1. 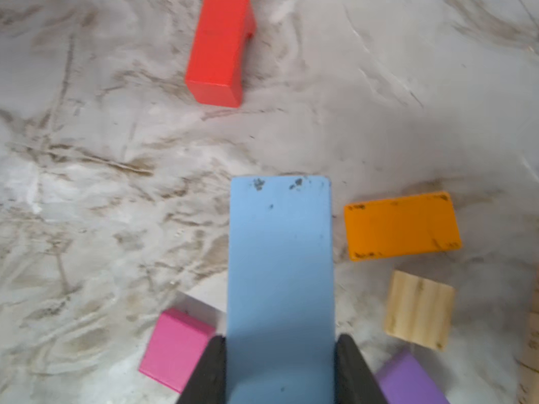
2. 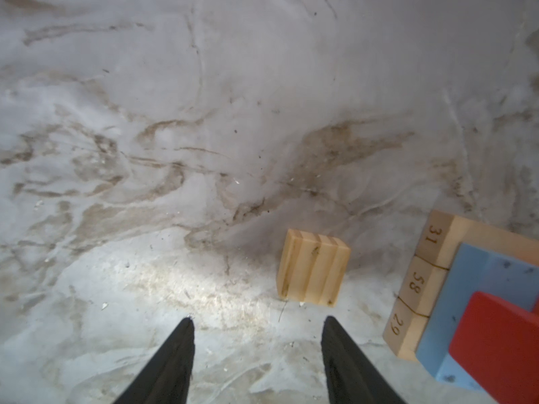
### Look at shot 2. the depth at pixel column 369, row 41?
0.109 m

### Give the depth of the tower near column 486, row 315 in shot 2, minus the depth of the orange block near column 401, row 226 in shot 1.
-0.090 m

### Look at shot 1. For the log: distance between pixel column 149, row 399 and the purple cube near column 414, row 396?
0.140 m

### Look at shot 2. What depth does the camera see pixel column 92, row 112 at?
0.104 m

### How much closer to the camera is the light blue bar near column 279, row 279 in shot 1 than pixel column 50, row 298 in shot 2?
0.024 m

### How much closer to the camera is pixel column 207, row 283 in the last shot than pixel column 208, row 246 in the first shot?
0.091 m

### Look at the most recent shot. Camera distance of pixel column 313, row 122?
0.113 m

